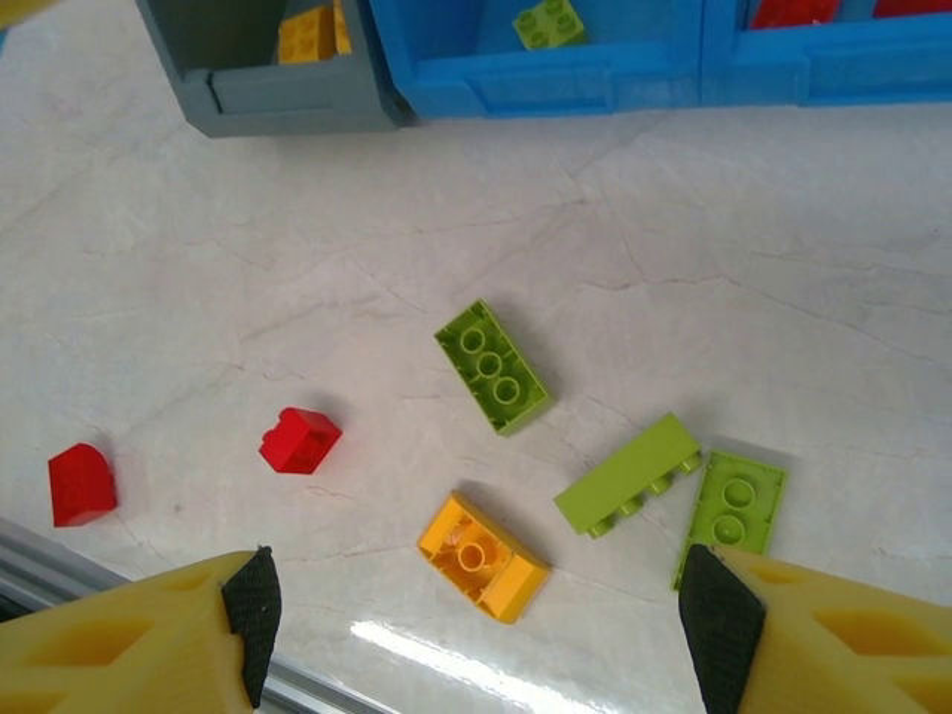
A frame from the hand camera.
fingertip closer (the small red brick at x=298, y=441 or the long green brick at x=625, y=473)	the long green brick
forward distance from fingertips along the gripper's axis to the orange brick at x=481, y=557	0.141 m
left or right from the fingertips to the short green brick at x=731, y=507	right
range to the rounded red brick at x=82, y=485 from gripper tips	0.388 m
the flat green brick at x=493, y=365 horizontal offset from tool tip	right 0.010 m
axial distance tip to the short green brick at x=731, y=507	0.128 m
sideways offset of the orange brick at x=481, y=557 from fingertips	right 0.004 m
